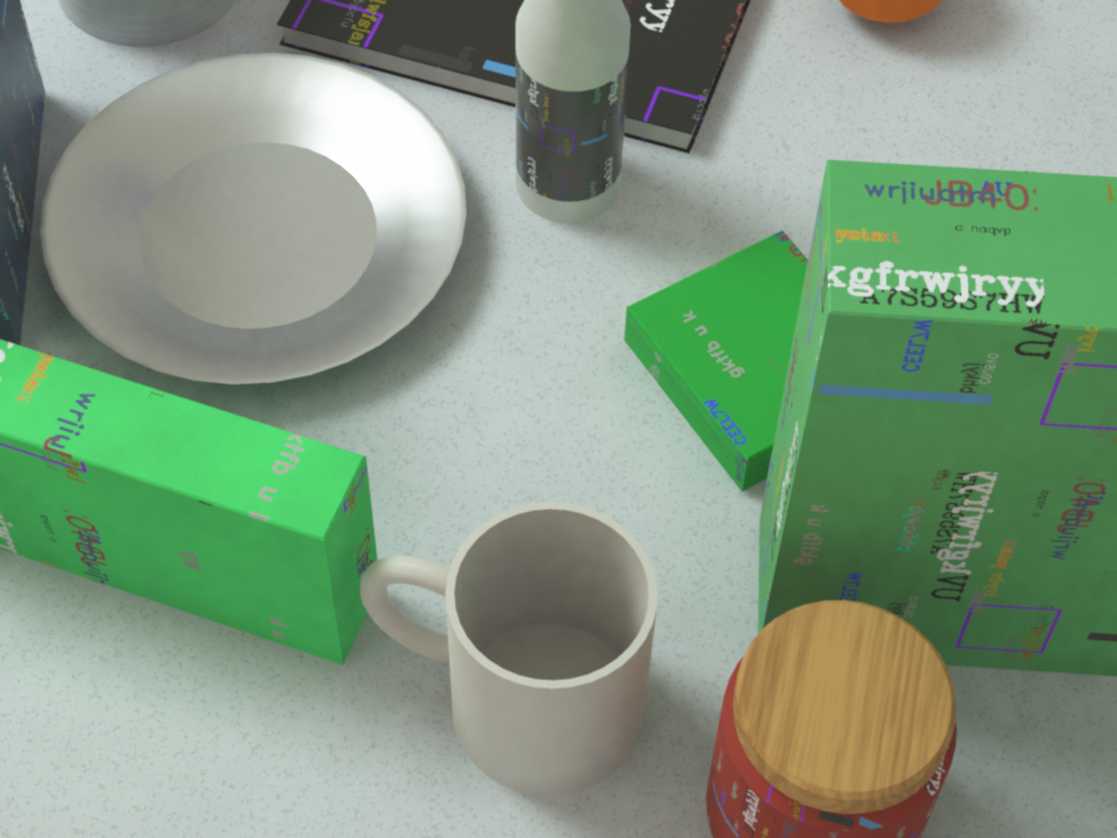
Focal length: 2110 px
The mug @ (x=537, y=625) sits 0.813 m from the camera.
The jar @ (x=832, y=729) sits 0.687 m from the camera.
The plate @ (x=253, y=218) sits 0.921 m from the camera.
